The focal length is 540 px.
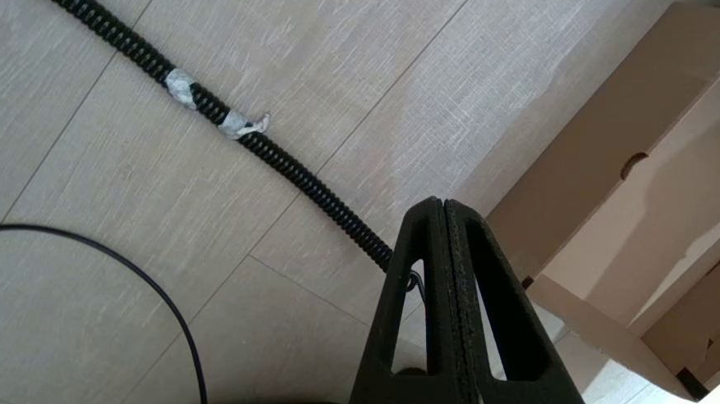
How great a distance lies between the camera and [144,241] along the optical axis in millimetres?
563

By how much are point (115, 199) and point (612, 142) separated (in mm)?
478

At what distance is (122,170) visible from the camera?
52.9 cm

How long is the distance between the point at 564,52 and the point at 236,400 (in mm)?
551

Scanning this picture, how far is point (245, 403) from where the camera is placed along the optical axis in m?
0.670

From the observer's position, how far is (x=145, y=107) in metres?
0.507

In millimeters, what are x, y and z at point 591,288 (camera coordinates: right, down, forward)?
(294, 111, 661)

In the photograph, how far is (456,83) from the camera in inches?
20.91

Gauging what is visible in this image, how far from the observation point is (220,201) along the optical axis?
21.83 inches

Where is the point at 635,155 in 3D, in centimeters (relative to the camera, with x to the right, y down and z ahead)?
(23.9, -4.1, 45.5)

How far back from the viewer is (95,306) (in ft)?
1.931

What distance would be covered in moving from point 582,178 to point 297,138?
0.275m

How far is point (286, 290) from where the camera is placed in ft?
1.999

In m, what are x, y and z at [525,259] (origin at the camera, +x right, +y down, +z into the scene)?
(0.157, 0.055, 0.504)

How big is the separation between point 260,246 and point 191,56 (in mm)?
201

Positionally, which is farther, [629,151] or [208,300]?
[208,300]

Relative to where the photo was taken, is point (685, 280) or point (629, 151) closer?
point (629, 151)

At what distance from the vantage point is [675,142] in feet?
1.930

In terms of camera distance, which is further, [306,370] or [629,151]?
[306,370]

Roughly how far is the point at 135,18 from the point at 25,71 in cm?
10.6

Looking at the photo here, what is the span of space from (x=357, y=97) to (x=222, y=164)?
147mm
